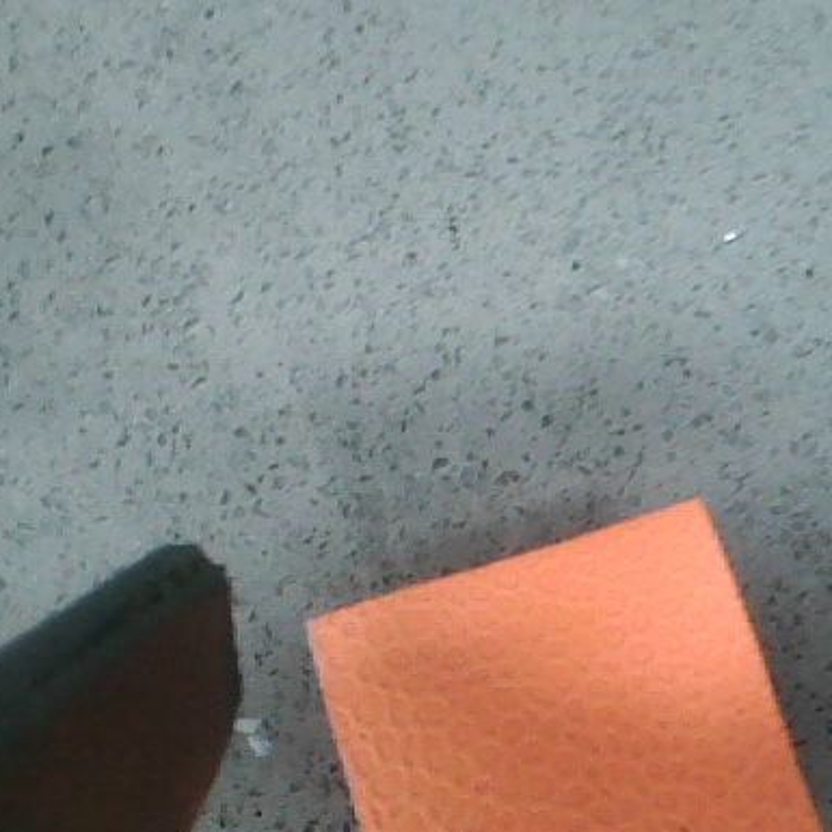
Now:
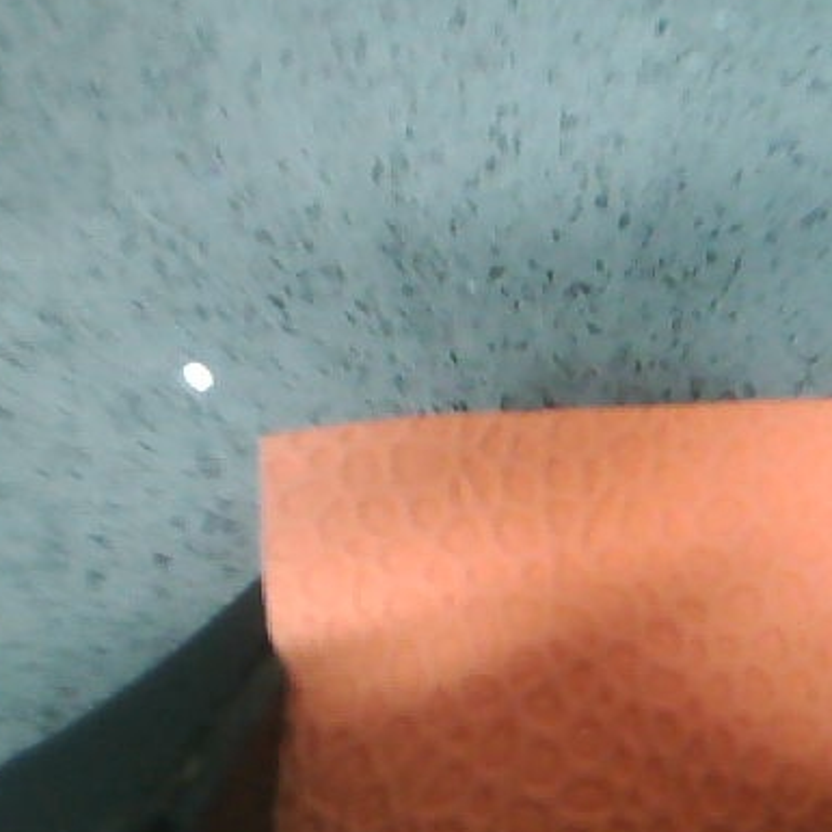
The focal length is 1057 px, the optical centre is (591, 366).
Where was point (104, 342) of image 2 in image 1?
[98, 526]
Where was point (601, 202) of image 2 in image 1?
[528, 405]
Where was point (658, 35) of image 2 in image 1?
[572, 273]
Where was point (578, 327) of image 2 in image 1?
[507, 510]
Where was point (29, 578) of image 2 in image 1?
hidden
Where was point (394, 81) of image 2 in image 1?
[356, 306]
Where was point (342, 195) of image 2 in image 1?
[310, 400]
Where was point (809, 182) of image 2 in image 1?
[696, 391]
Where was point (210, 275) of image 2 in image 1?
[193, 468]
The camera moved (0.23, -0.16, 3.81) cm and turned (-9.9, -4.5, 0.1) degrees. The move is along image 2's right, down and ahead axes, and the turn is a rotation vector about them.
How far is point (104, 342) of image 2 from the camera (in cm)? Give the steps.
Same point in image 1: (98, 526)
Lens distortion: small
Without the rotation = (98, 526) rotated by (9.9, 4.5, -0.1) degrees = (201, 341)
Shift in x = 201 - 104 = 97 px
Pixels from centre = 201 - 591 = -390 px
Depth = (focal length * move right - pixels from centre * move ahead) / shift = (1057 * 0.23 - (-390) * 3.81) / 97 = (243.11 - (-1485.9)) / 97 = 1729.01 / 97 = 17.8 cm
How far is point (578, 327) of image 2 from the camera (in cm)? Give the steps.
Same point in image 1: (507, 510)
Lens distortion: small
Without the rotation = (507, 510) rotated by (9.9, 4.5, -0.1) degrees = (591, 326)
Shift in x = 591 - 578 = 13 px
Pixels from centre = 591 - 591 = 0 px
Depth = (focal length * move right - pixels from centre * move ahead) / shift = (1057 * 0.23 - 0 * 3.81) / 13 = (243.11 - 0) / 13 = 243.11 / 13 = 18.7 cm
